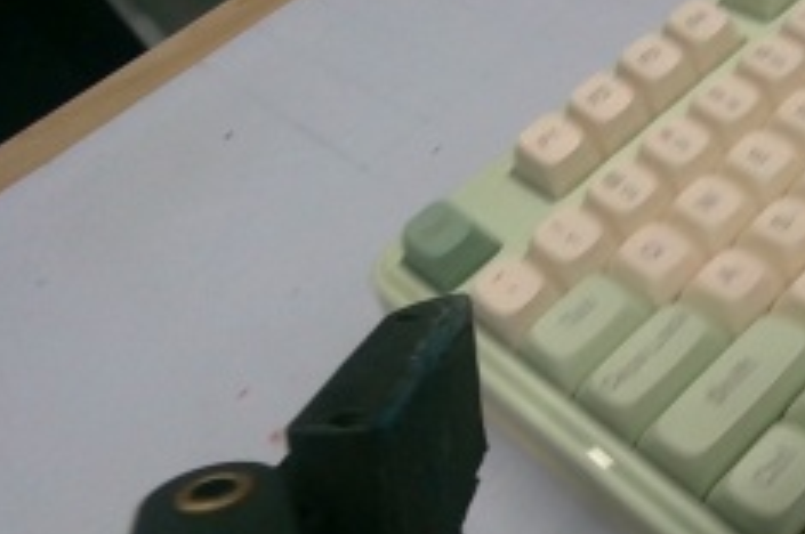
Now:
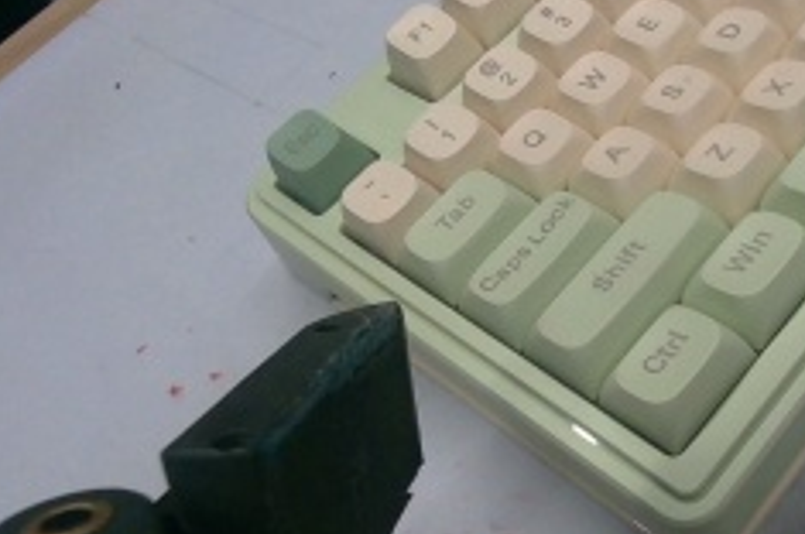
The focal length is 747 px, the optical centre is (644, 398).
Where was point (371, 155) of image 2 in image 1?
[496, 247]
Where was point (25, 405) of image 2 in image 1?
[129, 435]
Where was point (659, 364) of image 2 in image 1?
[768, 477]
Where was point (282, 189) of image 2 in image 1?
[411, 267]
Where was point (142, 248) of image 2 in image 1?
[247, 294]
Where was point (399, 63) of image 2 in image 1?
[526, 165]
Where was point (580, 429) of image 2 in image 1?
[687, 527]
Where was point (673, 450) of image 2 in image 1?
out of view
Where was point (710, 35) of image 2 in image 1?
out of view
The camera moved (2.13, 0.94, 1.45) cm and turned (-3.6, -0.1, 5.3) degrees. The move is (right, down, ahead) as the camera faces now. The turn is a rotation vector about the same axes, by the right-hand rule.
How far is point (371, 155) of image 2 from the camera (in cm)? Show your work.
In image 1: (496, 247)
Lens distortion: small
With the camera's turn undone = (496, 247) rotated by (3.6, 0.1, -5.3) degrees = (480, 212)
Disparity in x = 480 − 371 = 109 px
Pixels from centre = 480 − 644 = -164 px
Depth = (focal length × move right − pixels from centre × move ahead) / disparity = (747 × 2.13 − (-164) × 1.45) / 109 = (1591.11 − (-237.8)) / 109 = 1828.91 / 109 = 16.8 cm
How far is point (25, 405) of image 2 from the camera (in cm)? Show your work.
In image 1: (129, 435)
Lens distortion: small
With the camera's turn undone = (129, 435) rotated by (3.6, 0.1, -5.3) degrees = (136, 435)
Disparity in x = 136 − 25 = 111 px
Pixels from centre = 136 − 644 = -508 px
Depth = (focal length × move right − pixels from centre × move ahead) / disparity = (747 × 2.13 − (-508) × 1.45) / 111 = (1591.11 − (-736.6)) / 111 = 2327.71 / 111 = 21.0 cm
